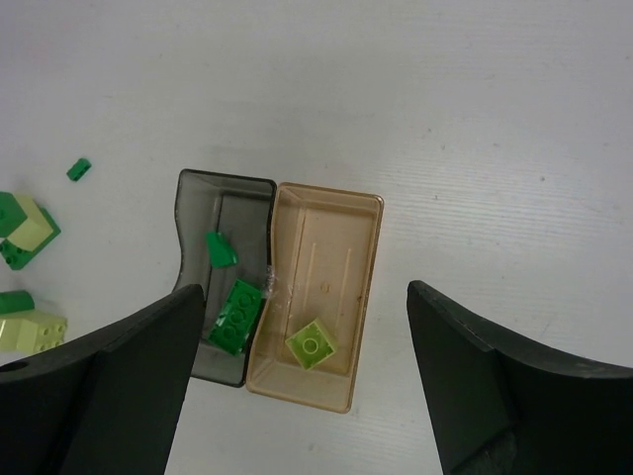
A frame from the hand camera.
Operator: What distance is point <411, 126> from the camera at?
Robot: About 13.4 inches
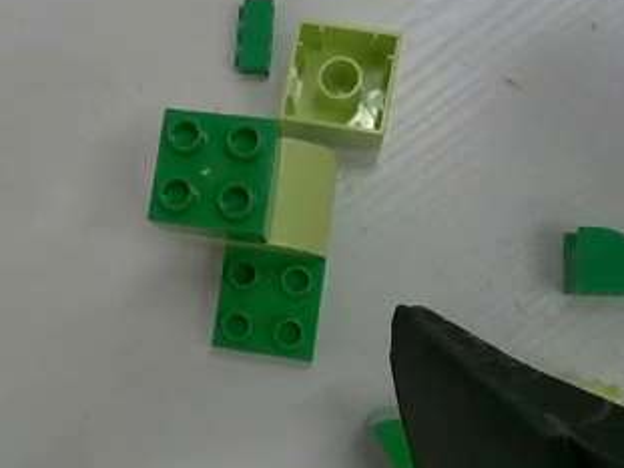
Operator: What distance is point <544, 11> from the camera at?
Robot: About 10.2 inches
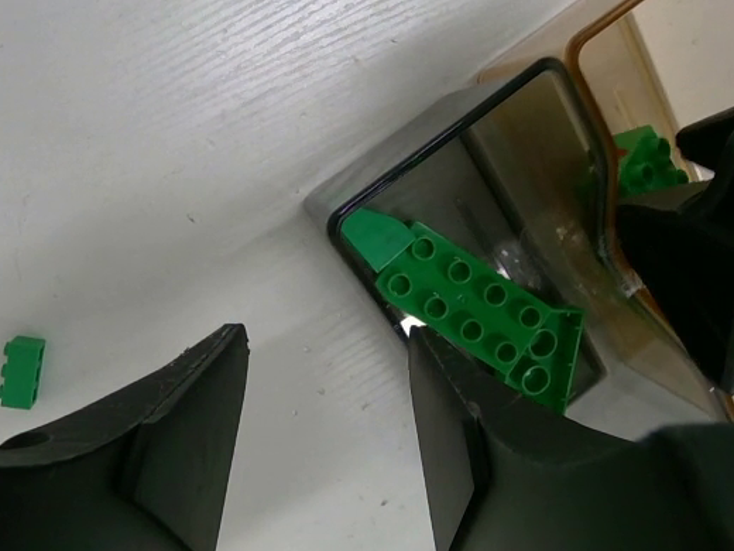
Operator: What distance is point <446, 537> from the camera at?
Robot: About 3.8 inches
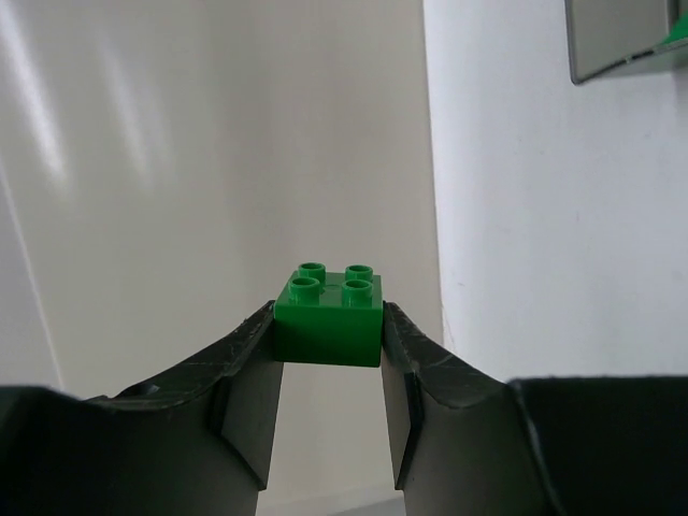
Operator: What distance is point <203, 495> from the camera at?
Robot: About 2.8 inches
